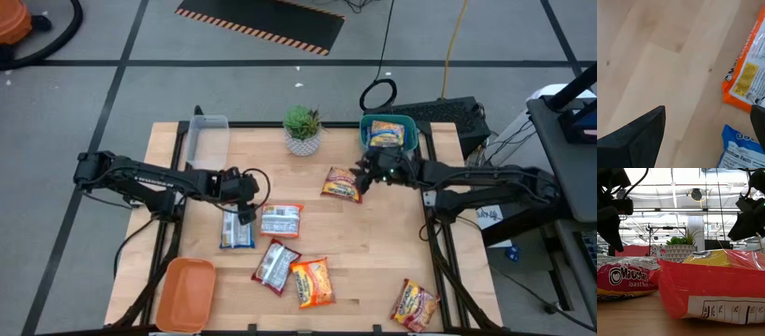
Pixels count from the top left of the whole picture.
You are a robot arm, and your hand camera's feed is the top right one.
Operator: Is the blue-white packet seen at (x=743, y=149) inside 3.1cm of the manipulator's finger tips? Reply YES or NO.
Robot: NO
